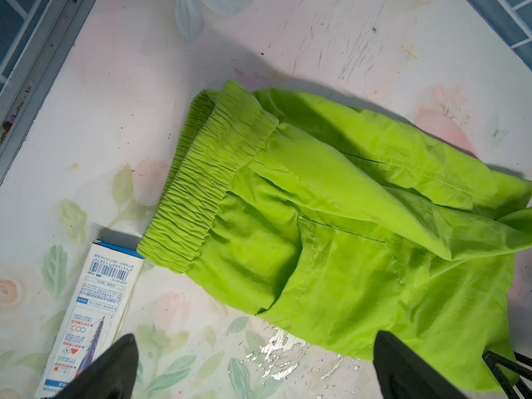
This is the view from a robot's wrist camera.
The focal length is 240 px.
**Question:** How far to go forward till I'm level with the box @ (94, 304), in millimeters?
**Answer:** Roughly 106 millimeters ahead of the tips.

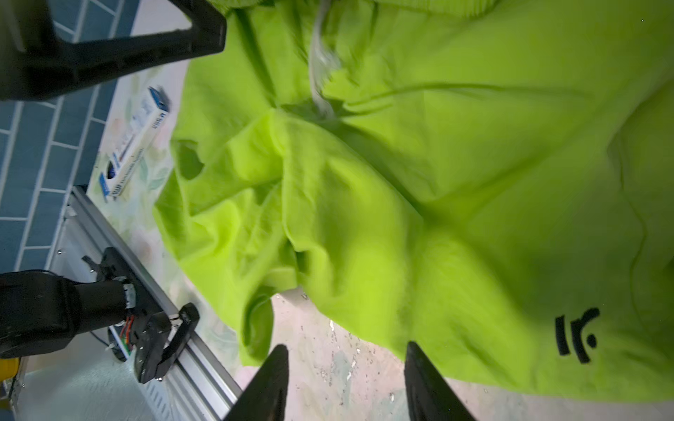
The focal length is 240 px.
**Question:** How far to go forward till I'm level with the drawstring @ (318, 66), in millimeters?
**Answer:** Roughly 196 millimeters ahead of the tips.

